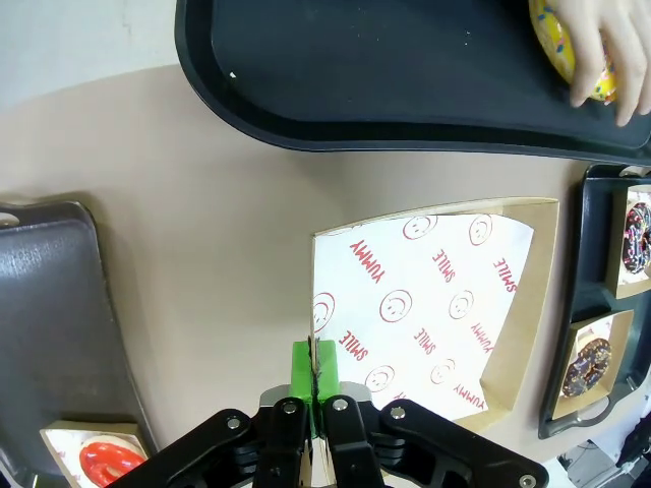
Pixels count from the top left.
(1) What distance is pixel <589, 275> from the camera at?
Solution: 38.0 cm
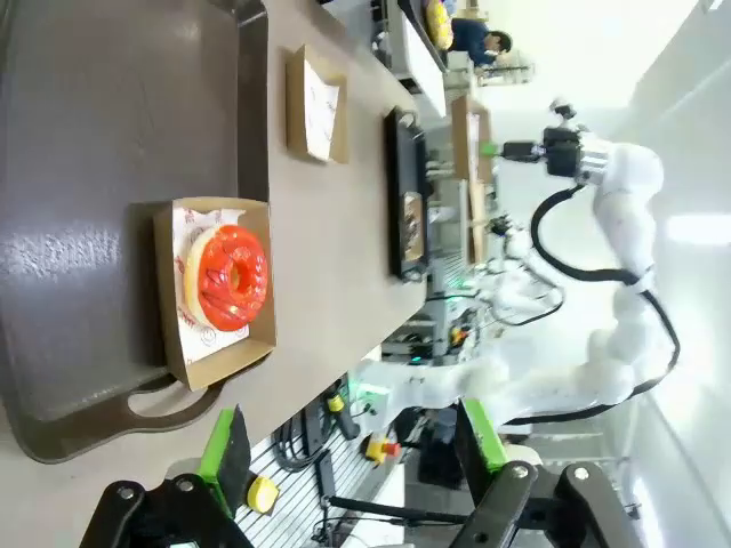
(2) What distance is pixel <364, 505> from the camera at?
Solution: 72.4 cm
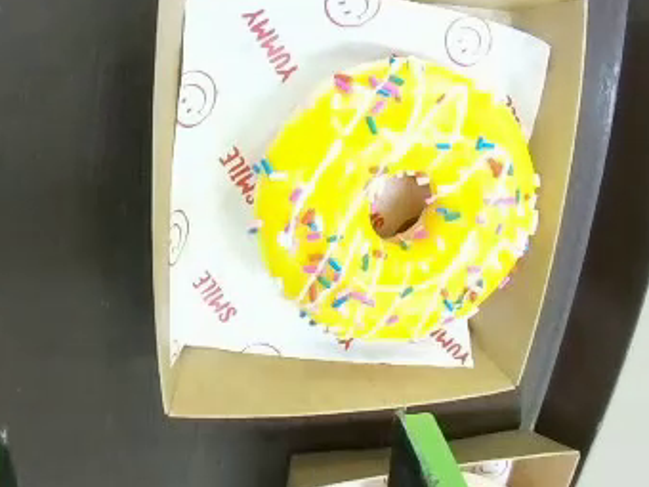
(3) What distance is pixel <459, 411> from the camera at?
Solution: 29.5 cm
